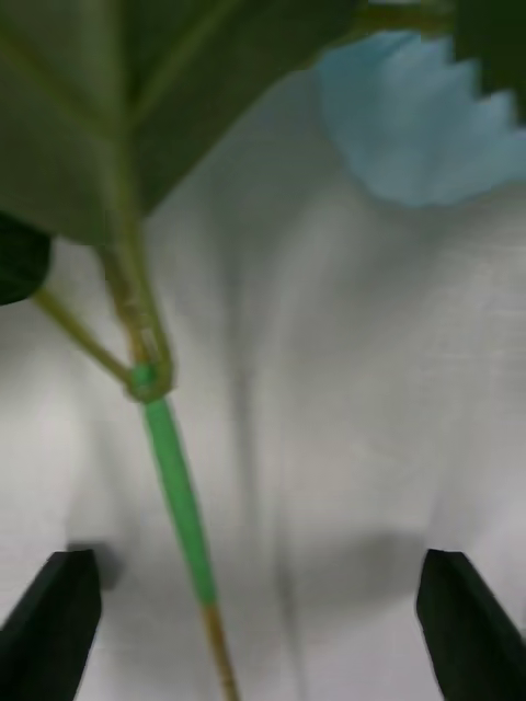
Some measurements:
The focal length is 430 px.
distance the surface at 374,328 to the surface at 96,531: 8.1 cm
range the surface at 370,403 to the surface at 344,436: 1.0 cm
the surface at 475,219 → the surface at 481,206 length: 0.3 cm
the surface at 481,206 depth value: 8.5 cm
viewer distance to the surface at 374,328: 9.1 cm
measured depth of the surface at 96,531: 10.3 cm
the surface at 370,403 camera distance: 9.6 cm
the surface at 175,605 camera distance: 11.0 cm
